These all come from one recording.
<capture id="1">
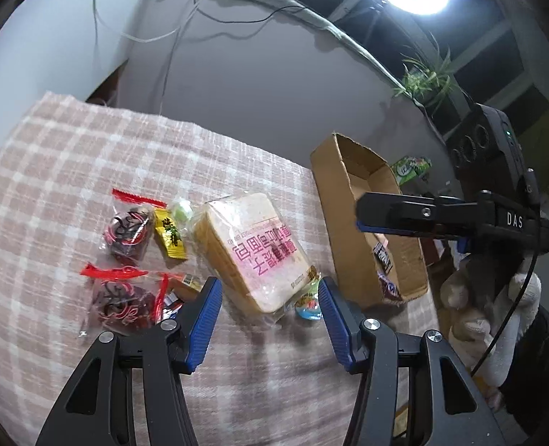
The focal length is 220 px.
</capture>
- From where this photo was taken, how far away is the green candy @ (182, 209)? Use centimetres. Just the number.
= 19.0
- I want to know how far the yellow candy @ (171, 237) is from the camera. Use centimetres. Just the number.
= 17.1
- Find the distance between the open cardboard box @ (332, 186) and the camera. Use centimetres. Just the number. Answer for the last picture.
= 29.8
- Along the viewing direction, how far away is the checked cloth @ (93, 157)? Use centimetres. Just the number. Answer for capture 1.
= 16.3
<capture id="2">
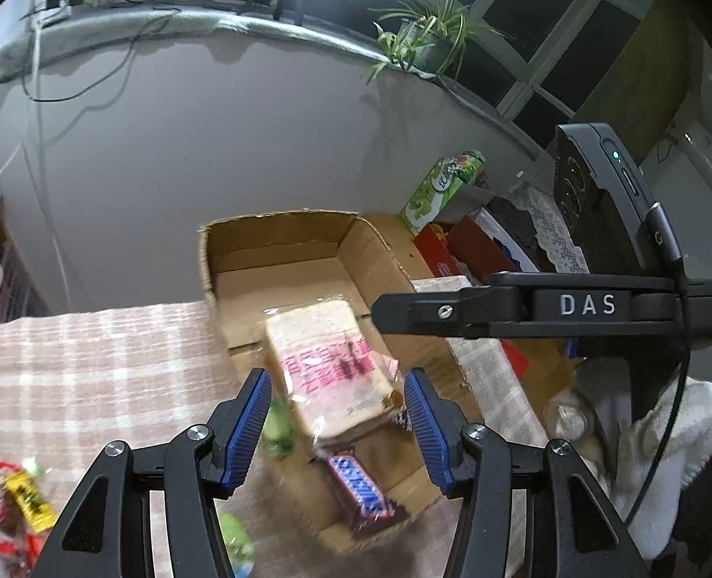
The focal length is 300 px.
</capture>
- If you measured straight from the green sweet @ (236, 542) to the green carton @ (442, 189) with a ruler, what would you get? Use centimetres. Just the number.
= 87.0
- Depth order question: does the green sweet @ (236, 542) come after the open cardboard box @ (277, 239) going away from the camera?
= No.
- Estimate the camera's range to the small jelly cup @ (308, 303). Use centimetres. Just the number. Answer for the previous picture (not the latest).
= 21.5
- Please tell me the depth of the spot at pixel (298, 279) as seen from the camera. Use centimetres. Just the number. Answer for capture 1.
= 19.6
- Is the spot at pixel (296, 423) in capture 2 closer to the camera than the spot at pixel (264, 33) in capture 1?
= Yes.
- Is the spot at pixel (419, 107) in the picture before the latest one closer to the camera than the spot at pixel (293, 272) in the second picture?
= No.
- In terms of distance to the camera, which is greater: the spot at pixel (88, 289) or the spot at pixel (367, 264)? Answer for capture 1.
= spot at pixel (367, 264)
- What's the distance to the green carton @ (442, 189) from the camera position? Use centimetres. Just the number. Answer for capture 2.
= 79.7
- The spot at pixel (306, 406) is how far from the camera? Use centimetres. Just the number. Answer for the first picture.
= 17.0
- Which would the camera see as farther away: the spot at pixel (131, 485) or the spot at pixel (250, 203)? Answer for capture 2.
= spot at pixel (250, 203)
